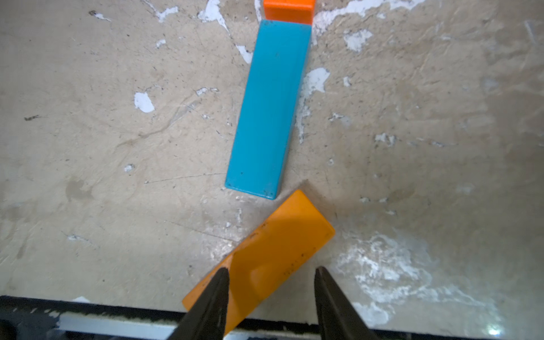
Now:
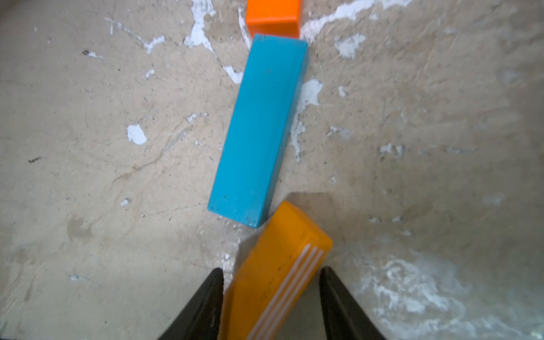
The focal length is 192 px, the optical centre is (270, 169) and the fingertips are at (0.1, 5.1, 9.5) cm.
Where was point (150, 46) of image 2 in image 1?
[163, 15]
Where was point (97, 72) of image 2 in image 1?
[104, 34]
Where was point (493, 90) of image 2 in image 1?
[475, 95]
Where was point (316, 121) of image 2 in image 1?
[320, 107]
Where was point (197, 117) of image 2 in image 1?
[207, 91]
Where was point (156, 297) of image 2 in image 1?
[156, 259]
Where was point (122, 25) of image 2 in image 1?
out of view
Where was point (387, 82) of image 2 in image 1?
[387, 77]
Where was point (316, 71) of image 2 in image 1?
[324, 60]
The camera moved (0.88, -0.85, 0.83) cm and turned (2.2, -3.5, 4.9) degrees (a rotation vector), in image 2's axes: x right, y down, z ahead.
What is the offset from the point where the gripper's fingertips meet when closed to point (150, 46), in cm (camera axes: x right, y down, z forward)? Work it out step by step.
Same point in image 1: (163, 15)
Lens distortion: small
Without the rotation = (163, 15) rotated by (-2.2, 3.5, -4.9) degrees = (169, 40)
Parallax in x = 169 - 150 = 19 px
Pixels from centre = 169 - 270 = -101 px
Depth = (focal length * move right - pixels from centre * move ahead) / parallax = (192 * 0.88 - (-101) * 0.83) / 19 = (168.96 - (-83.83)) / 19 = 252.79 / 19 = 13.3 cm
Right of the camera ~ -8.3 cm
Down from the camera ~ -8.0 cm
Offset = (right, down, depth) - fingertips = (-8.3, -8.0, 13.3) - (0.1, 5.1, 9.5) = (-8.4, -13.1, 3.8) cm
Would the fingertips close on that exact spot? no
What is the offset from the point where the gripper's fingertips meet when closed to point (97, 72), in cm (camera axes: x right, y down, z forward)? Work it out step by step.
Same point in image 1: (104, 34)
Lens distortion: small
Without the rotation = (104, 34) rotated by (-2.2, 3.5, -4.9) degrees = (117, 64)
Parallax in x = 117 - 97 = 20 px
Pixels from centre = 117 - 270 = -153 px
Depth = (focal length * move right - pixels from centre * move ahead) / parallax = (192 * 0.88 - (-153) * 0.83) / 20 = (168.96 - (-126.99)) / 20 = 295.95 / 20 = 14.8 cm
Right of the camera ~ -13.4 cm
Down from the camera ~ -7.1 cm
Offset = (right, down, depth) - fingertips = (-13.4, -7.1, 14.8) - (0.1, 5.1, 9.5) = (-13.5, -12.2, 5.3) cm
Would the fingertips close on that exact spot? no
